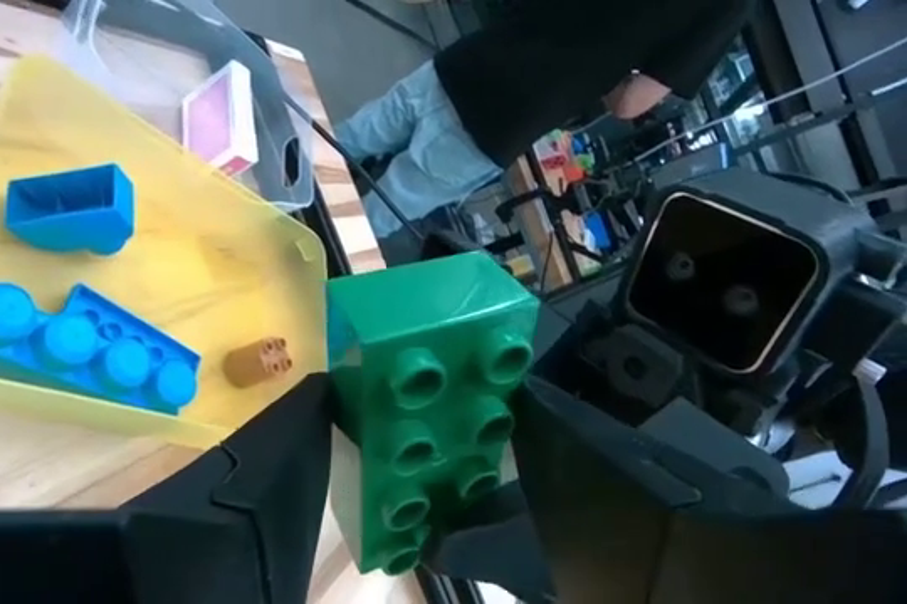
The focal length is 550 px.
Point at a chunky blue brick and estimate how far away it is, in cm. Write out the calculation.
Position in the image: (68, 207)
Endpoints: (7, 209), (131, 209)
Size in the image = 131 − 7 = 124 px
Physical size ≈ 6.9 cm
Distance from the camera = focal length × physical size ÷ size in the image = 550 × 6.9 ÷ 124 = 30.6 cm
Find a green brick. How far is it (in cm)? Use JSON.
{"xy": [434, 319], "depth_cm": 8.6}
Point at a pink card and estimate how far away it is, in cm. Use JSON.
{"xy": [217, 106], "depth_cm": 43.7}
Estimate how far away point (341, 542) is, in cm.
47.0
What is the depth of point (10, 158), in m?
0.332
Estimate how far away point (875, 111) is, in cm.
325.8
